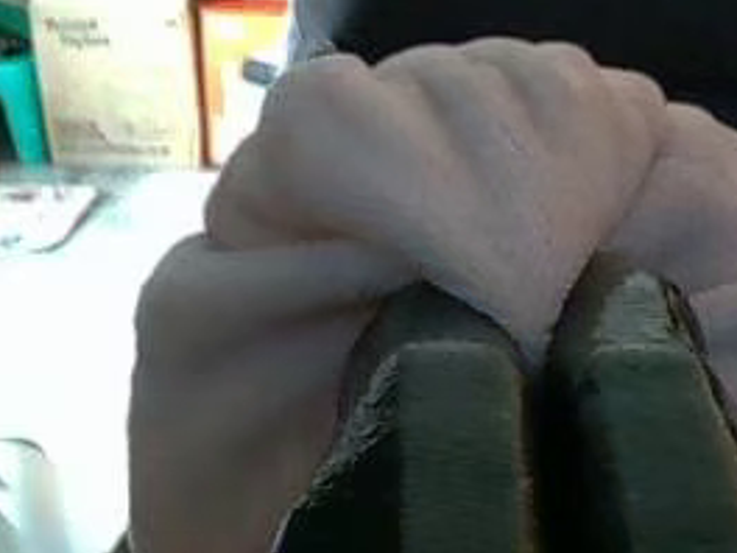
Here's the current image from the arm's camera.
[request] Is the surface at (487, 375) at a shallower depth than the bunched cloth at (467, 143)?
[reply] yep
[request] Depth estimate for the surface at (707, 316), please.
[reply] 4.3 in
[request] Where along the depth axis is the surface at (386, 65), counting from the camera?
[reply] 4.4 in
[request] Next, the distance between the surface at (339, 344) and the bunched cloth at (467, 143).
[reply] 0.8 in
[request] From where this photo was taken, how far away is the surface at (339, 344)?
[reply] 4.0 in
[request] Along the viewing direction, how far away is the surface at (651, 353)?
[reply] 2.9 in
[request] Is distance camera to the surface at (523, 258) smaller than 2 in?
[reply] nope
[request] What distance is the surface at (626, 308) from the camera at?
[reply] 3.3 in
